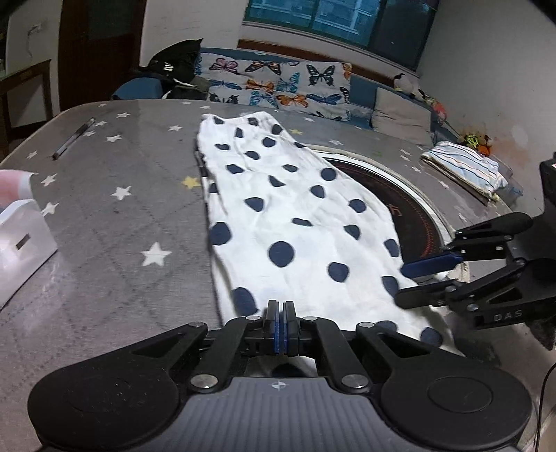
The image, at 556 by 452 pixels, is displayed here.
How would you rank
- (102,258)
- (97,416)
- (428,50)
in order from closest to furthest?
(97,416) → (102,258) → (428,50)

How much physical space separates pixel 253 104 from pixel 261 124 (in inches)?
53.02

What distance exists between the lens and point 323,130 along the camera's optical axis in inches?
18.93

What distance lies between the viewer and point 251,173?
0.270 meters

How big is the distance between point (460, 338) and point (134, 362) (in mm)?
252

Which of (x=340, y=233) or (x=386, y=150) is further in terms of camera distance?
(x=386, y=150)

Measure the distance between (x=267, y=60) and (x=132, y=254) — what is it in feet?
6.356

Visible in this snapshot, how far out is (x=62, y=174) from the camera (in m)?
0.229

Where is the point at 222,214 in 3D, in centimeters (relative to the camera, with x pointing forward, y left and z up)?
(21.2, 4.8, 2.6)

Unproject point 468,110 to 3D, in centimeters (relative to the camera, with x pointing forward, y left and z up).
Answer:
(175.5, -182.1, 129.7)

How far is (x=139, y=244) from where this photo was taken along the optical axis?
19.0 centimetres

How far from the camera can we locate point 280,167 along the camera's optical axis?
0.308 meters

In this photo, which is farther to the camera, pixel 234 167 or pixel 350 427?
pixel 234 167

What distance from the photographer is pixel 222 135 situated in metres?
0.325

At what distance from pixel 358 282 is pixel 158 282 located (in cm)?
15.0

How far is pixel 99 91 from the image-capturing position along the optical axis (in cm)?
160.0

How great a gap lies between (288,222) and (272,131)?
0.668 ft

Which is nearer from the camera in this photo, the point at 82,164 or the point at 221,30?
the point at 82,164

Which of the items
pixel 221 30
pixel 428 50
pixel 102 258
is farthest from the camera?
pixel 428 50

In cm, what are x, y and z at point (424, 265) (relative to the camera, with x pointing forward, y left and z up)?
(21.0, -13.0, -1.9)

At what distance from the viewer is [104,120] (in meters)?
0.352

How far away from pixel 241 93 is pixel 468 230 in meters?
1.701

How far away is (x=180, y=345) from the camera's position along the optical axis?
8.0cm
